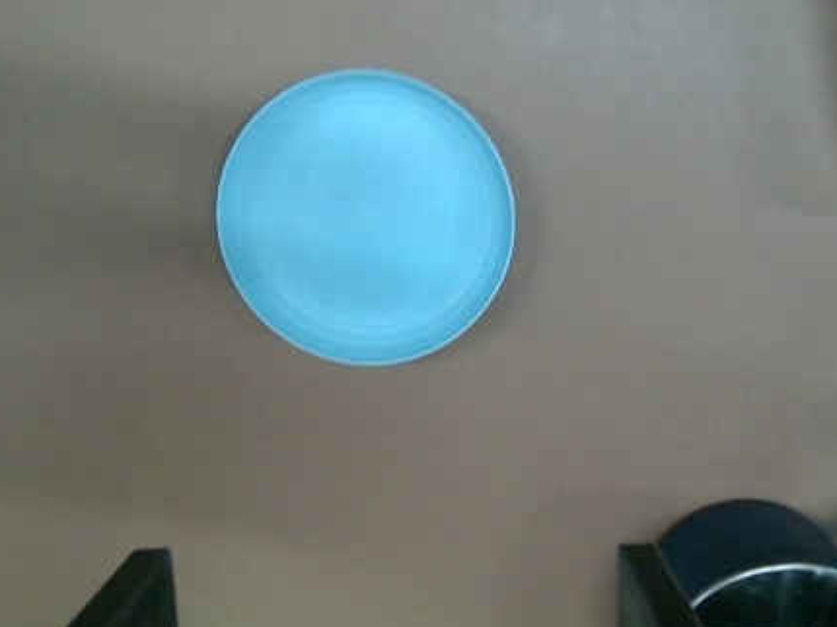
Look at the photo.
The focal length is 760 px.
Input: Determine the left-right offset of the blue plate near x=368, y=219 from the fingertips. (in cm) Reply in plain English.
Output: It's 4.1 centimeters to the left.
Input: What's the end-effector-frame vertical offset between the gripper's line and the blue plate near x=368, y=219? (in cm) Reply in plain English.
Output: It's 6.1 centimeters up.
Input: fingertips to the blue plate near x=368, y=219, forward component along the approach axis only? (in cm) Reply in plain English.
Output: About 36.7 centimeters, forward only.
